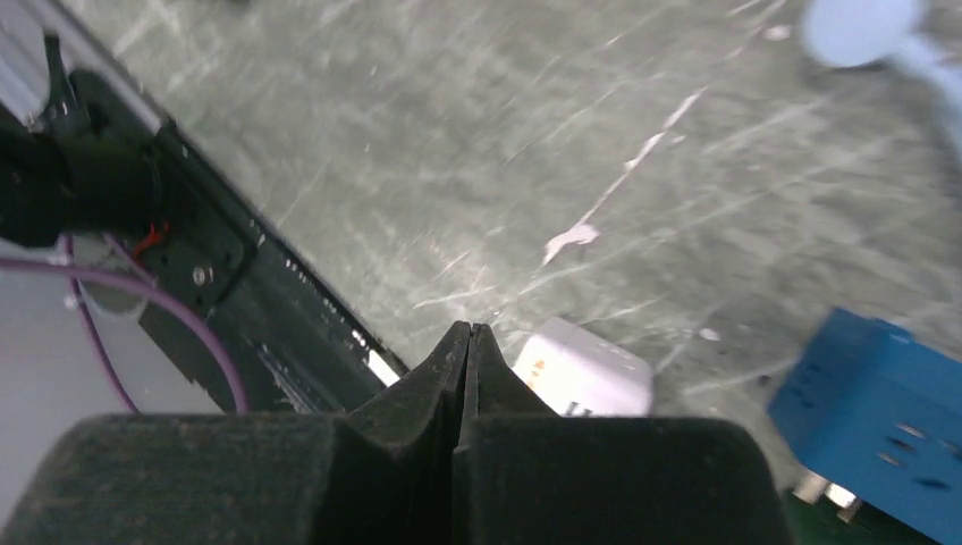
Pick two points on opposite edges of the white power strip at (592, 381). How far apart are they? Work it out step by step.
Physical span ≈ 5.8 cm
Opposite edges: (523, 347), (649, 410)
Span in pixels = sqrt((649 - 523)^2 + (410 - 347)^2) = 141 px
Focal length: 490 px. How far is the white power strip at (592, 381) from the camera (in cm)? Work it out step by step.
Distance from the camera = focal length * physical span / span in pixels = 490 * 5.8 / 141 = 20.2 cm
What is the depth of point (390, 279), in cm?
29.5
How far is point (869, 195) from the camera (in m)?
0.216
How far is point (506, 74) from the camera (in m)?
0.262
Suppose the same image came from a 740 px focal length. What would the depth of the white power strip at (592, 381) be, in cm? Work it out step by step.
Distance from the camera = focal length * physical span / span in pixels = 740 * 5.8 / 141 = 30.4 cm
